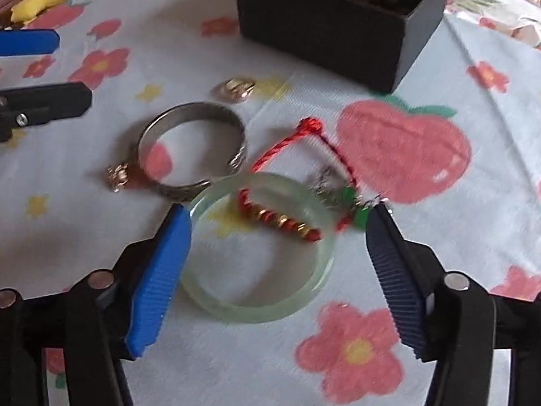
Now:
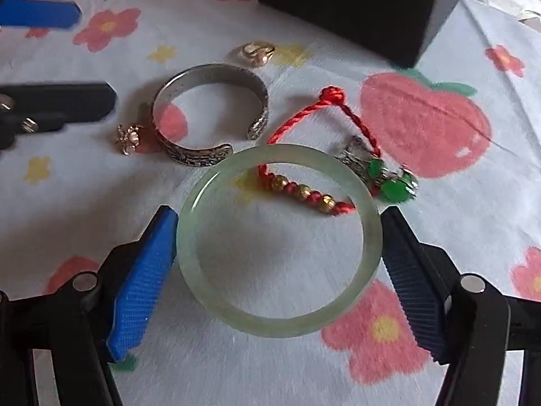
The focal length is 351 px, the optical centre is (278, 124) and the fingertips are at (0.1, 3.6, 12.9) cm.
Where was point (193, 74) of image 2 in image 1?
[177, 112]
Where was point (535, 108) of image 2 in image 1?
[518, 124]
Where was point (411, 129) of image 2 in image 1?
[388, 155]
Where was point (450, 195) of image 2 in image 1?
[426, 218]
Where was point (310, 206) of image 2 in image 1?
[285, 234]
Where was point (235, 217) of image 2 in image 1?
[214, 249]
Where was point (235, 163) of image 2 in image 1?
[218, 190]
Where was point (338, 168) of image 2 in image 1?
[313, 198]
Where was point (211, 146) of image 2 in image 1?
[192, 182]
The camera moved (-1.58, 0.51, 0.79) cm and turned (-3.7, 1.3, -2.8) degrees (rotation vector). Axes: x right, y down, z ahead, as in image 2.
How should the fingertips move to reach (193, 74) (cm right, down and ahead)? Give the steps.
Match in image 1: (177, 112)
Lens distortion: small
Corrected for the turn = (177, 112) rotated by (3.7, -1.3, 2.8) degrees = (169, 84)
Shift in x = 169 - 193 = -24 px
Pixels from centre = 169 - 278 = -109 px
Depth = (focal length * move right - pixels from centre * move ahead) / shift = (351 * (-1.58) - (-109) * 0.79) / (-24) = (-554.58 - (-86.11)) / (-24) = -468.47 / (-24) = 19.5 cm
Right of the camera ~ -4.9 cm
Down from the camera ~ -2.9 cm
Offset = (right, down, depth) - fingertips = (-4.9, -2.9, 19.5) - (0.1, 3.6, 12.9) = (-5.0, -6.5, 6.6) cm
Between the fingers? no
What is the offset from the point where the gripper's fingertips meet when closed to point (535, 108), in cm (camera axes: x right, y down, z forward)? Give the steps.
Match in image 1: (518, 124)
Lens distortion: too large to triangulate
Depth by eye ~ 18.3 cm
Right of the camera ~ 16.7 cm
Down from the camera ~ -1.0 cm
Offset = (right, down, depth) - fingertips = (16.7, -1.0, 18.3) - (0.1, 3.6, 12.9) = (16.6, -4.6, 5.4) cm
Between the fingers? no
